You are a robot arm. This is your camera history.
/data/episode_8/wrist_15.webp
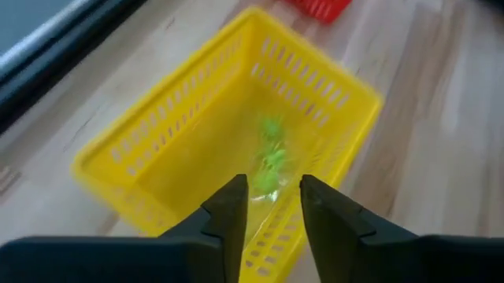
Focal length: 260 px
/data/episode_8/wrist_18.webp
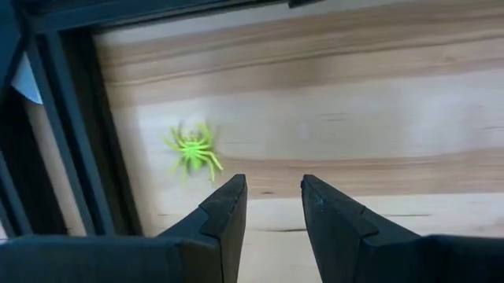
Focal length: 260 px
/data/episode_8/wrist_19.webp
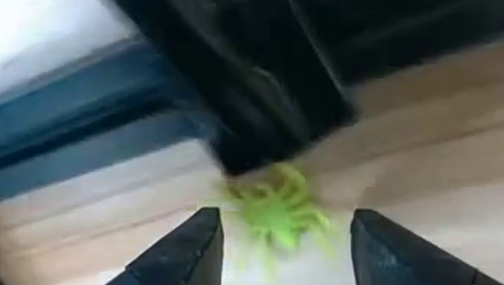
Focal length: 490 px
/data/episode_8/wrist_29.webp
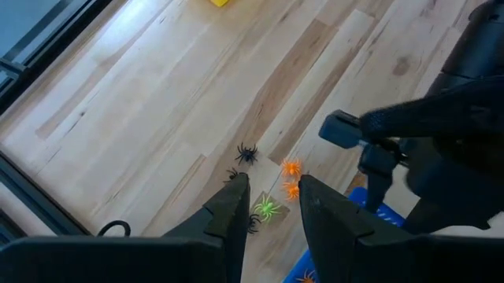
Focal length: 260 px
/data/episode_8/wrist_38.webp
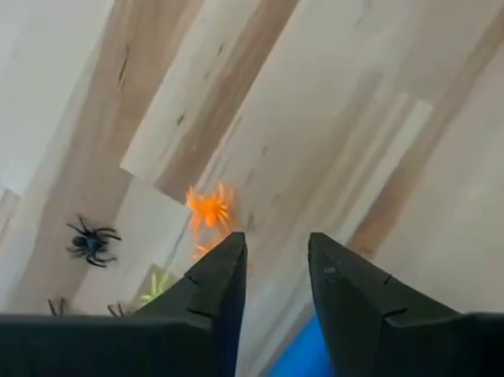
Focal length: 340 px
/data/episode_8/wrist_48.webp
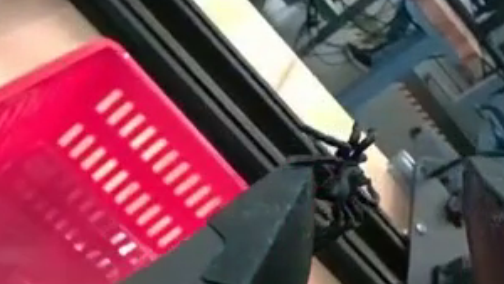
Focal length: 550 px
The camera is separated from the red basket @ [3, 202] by 0.235 metres.
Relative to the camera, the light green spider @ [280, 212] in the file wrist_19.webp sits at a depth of 0.114 metres.
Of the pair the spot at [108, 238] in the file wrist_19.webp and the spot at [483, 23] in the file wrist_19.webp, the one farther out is the spot at [108, 238] in the file wrist_19.webp.
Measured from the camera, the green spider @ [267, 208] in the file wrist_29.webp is 0.329 metres away.
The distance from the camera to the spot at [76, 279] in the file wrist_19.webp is 0.143 metres.
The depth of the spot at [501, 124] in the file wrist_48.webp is 2.583 metres.
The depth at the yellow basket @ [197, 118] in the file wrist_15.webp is 0.191 metres.
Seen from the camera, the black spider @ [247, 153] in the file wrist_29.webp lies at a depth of 0.352 metres.
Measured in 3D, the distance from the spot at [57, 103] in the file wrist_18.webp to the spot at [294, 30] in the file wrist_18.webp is 0.115 metres.
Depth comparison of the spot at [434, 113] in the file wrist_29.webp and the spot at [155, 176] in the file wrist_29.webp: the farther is the spot at [155, 176] in the file wrist_29.webp.
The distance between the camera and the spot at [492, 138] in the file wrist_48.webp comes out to 2.629 metres.
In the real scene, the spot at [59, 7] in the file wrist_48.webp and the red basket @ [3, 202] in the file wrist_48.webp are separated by 0.128 metres, point to point.
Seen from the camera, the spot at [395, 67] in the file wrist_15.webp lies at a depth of 0.266 metres.
